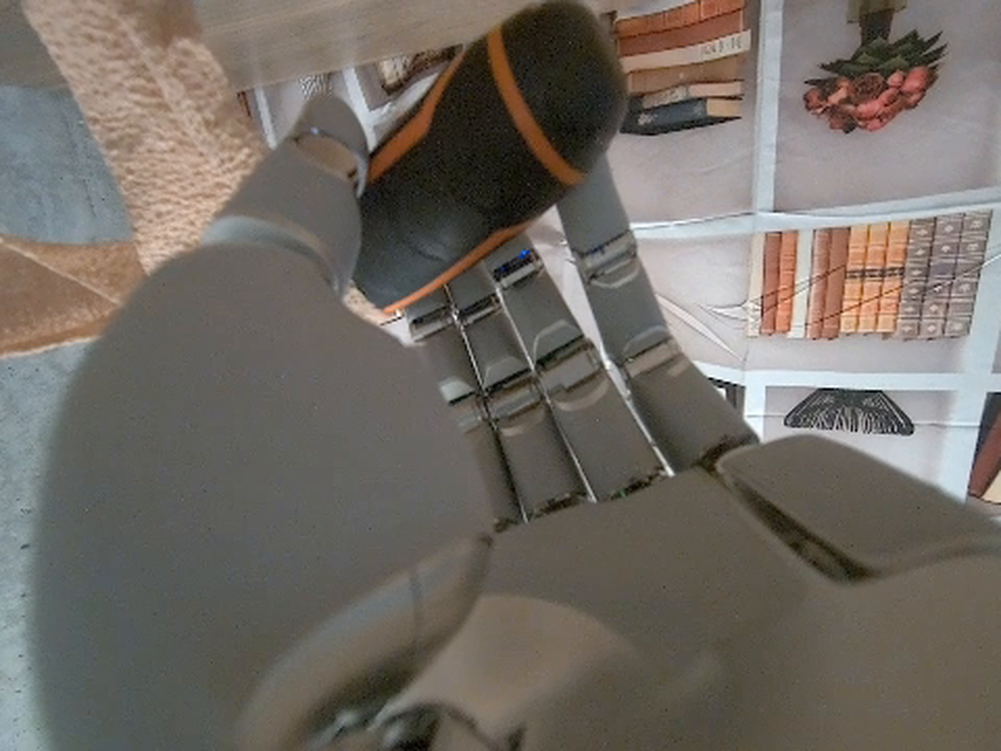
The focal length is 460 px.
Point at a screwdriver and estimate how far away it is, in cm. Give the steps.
Position in the image: (484, 134)
Edge pixels: (422, 98), (540, 216)
Apparent size = sqrt((540 - 422)^2 + (216 - 98)^2) = 167 px
Actual size ≈ 3.6 cm
Distance = focal length * actual size / apparent size = 460 * 3.6 / 167 = 9.9 cm
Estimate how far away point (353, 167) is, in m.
0.102
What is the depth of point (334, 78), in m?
0.654
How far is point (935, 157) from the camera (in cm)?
41.0
